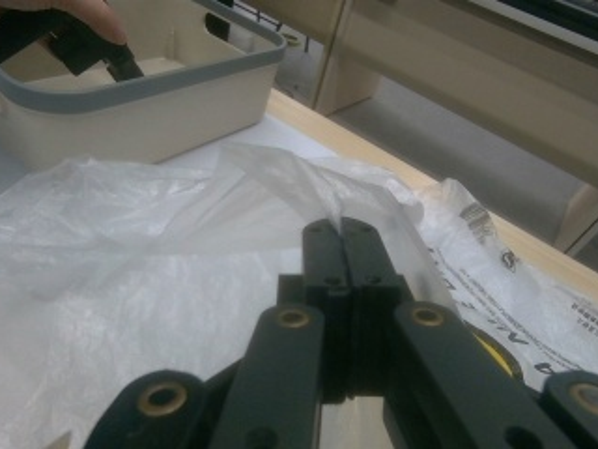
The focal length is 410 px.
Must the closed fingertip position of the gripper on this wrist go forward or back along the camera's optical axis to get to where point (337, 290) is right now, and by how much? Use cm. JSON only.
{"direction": "back", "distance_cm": 3.3}

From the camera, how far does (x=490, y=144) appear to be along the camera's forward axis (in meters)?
2.25

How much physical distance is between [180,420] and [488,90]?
5.357 ft

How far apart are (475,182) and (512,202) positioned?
0.620 feet

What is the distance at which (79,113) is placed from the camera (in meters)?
0.27

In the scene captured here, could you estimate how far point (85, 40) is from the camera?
322mm

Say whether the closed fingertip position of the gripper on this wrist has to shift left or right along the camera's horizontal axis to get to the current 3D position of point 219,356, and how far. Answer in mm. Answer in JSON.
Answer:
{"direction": "left", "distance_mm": 57}

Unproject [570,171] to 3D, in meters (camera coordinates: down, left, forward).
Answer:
(-0.187, -0.954, 1.412)

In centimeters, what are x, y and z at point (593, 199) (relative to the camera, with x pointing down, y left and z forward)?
(-9.6, -112.3, 153.4)

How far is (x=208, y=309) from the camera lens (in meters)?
0.27

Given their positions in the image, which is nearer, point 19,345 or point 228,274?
point 19,345

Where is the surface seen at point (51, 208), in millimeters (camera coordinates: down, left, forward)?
(-11, 178, 291)

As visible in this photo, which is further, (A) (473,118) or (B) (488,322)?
(A) (473,118)

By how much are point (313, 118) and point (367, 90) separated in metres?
1.79

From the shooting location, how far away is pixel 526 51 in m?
1.31

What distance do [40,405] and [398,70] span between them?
5.436 ft

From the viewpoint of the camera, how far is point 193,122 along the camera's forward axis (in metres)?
0.37

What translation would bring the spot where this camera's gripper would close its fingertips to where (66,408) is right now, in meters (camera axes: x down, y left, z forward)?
(0.088, 0.129, 0.095)

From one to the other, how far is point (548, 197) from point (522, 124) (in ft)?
2.40

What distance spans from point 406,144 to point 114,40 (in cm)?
182.2

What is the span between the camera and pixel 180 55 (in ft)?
1.68

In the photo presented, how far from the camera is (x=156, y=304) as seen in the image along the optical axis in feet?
0.85

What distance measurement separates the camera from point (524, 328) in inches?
10.28

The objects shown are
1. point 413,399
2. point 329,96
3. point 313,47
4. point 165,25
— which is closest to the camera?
point 413,399

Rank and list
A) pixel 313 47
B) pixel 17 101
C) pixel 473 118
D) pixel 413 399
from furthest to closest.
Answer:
1. pixel 313 47
2. pixel 473 118
3. pixel 17 101
4. pixel 413 399

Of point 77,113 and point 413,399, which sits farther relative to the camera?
point 77,113

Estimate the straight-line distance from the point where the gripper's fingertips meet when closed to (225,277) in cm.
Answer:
18.7
